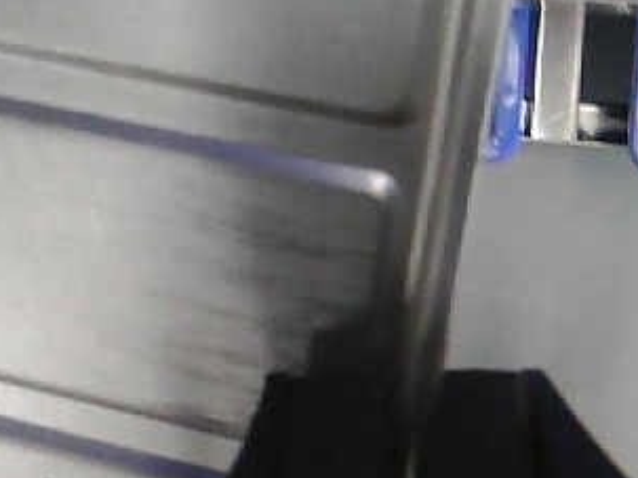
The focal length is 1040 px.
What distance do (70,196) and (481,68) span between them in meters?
0.054

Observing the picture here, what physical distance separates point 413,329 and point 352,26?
35 mm

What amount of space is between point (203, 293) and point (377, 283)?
2.3 cm

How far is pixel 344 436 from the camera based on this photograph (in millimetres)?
98

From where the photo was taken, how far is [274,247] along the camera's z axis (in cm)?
12.5

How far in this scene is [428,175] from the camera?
11.7cm

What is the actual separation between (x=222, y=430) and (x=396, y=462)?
0.040 meters

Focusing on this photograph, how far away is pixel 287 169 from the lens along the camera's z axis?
0.122 metres

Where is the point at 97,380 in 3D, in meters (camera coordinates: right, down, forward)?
(-0.028, 0.018, 0.138)

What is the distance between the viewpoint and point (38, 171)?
0.131 metres

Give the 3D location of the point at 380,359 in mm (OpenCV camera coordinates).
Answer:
(7, 14, 119)

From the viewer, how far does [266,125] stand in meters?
0.121

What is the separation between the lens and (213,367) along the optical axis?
13.3cm

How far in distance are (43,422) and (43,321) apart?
14mm

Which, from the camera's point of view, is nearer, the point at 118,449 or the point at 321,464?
the point at 321,464

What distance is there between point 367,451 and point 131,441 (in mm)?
52

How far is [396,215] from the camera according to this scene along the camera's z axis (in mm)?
118

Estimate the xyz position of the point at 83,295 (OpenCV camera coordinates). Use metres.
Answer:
(-0.030, 0.007, 0.135)

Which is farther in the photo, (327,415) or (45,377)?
(45,377)

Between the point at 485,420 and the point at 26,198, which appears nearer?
the point at 485,420

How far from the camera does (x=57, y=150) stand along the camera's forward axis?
0.129m
